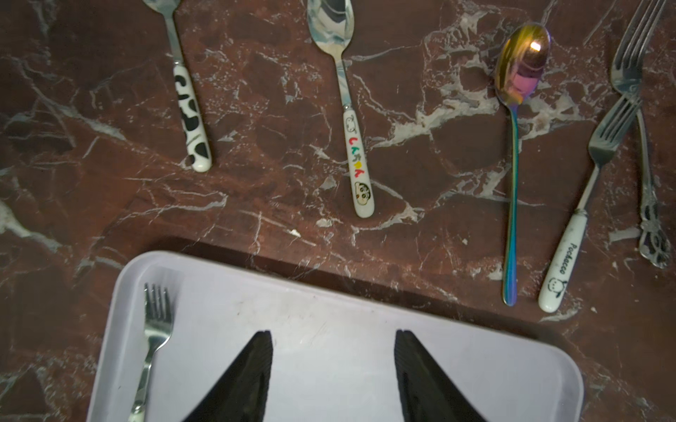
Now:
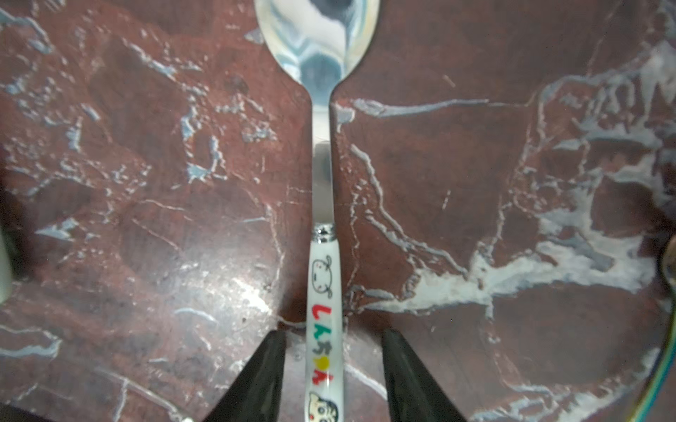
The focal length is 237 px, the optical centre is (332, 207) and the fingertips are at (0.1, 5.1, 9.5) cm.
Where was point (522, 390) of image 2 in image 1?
[459, 176]
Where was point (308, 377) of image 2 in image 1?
[353, 175]
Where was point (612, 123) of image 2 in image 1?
[456, 45]
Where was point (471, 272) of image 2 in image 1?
[417, 119]
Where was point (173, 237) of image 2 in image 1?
[280, 130]
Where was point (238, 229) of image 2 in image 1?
[309, 120]
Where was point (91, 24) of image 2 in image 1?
[243, 48]
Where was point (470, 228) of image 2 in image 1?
[411, 99]
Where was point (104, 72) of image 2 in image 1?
[248, 65]
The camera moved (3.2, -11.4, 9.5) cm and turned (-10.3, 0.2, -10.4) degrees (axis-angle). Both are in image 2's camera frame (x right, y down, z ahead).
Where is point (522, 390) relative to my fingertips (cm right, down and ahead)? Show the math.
Match in image 1: (459, 176)
Lens distortion: small
Without the rotation = (459, 176) rotated by (10.3, -0.2, 10.4) degrees = (469, 156)
Parallax in y = 156 - 390 = -234 px
Pixels from centre = 156 - 207 = -51 px
Depth = (focal length × move down - pixels from centre × move ahead) / parallax = (237 × (-11.4) - (-51) × 9.5) / (-234) = (-2701.8 - (-484.5)) / (-234) = -2217.3 / (-234) = 9.5 cm
Right of the camera ≈ 7.6 cm
Down from the camera ≈ 6.9 cm
From the fingertips = (right, down, depth) - fingertips = (7.6, 6.9, 9.5) - (0.1, 5.1, 9.5) = (7.5, 1.8, 0.0) cm
Between the fingers? no
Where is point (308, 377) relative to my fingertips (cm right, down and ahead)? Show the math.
Match in image 1: (353, 175)
Lens distortion: small
Without the rotation = (353, 175) rotated by (10.3, -0.2, 10.4) degrees = (363, 135)
Parallax in y = 135 - 377 = -242 px
Pixels from centre = 135 - 207 = -72 px
Depth = (focal length × move down - pixels from centre × move ahead) / parallax = (237 × (-11.4) - (-72) × 9.5) / (-242) = (-2701.8 - (-684)) / (-242) = -2017.8 / (-242) = 8.3 cm
Right of the camera ≈ -0.8 cm
Down from the camera ≈ 5.6 cm
From the fingertips = (right, down, depth) - fingertips = (-0.8, 5.6, 8.3) - (0.1, 5.1, 9.5) = (-0.9, 0.5, -1.2) cm
Between the fingers? yes
